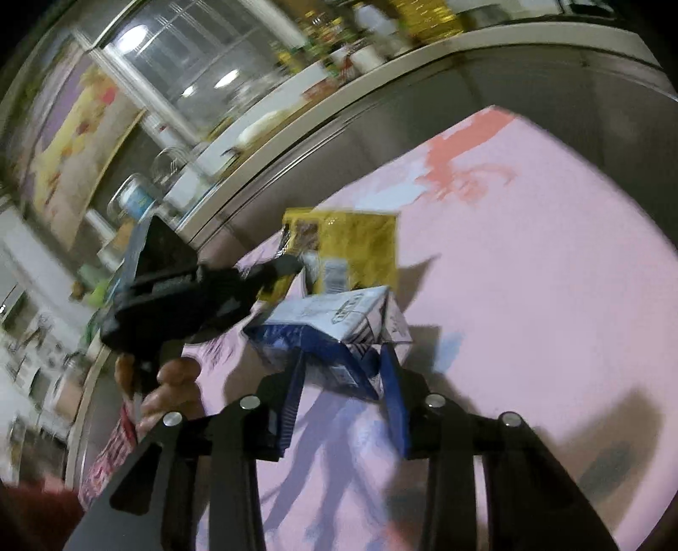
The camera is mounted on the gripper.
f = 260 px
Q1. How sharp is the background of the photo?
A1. somewhat blurry

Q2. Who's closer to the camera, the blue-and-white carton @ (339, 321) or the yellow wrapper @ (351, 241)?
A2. That would be the blue-and-white carton.

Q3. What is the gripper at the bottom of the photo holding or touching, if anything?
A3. a blue and white carton

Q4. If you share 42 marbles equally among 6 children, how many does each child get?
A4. Each child gets 7 marbles.

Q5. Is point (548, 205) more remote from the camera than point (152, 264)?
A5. No

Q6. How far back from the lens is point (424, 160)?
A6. Estimated at 288 millimeters.

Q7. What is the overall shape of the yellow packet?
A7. The yellow packet is roughly rectangular.

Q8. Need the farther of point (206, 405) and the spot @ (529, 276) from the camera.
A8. Point (206, 405) lies farther out.

